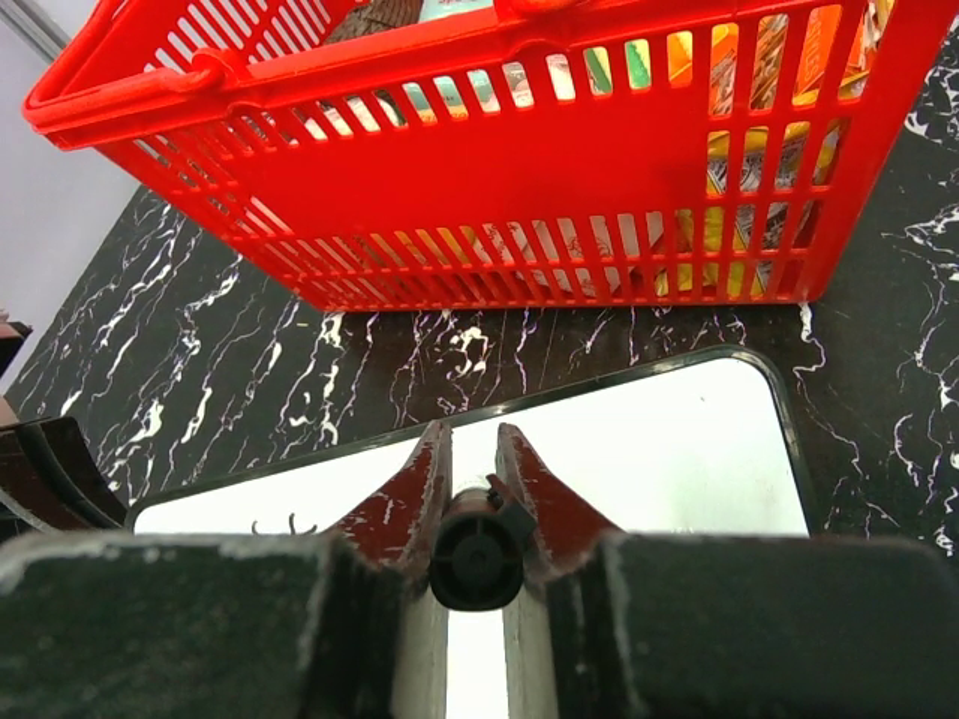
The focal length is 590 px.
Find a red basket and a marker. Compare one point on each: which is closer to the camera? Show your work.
Red basket: at (495, 195), depth ~ 31.1 cm
Marker: at (477, 556), depth ~ 8.5 cm
Compare the depths: 8.5 < 31.1
Answer: marker
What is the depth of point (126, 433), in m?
0.523
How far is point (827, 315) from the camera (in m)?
0.356
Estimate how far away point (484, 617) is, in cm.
24.5
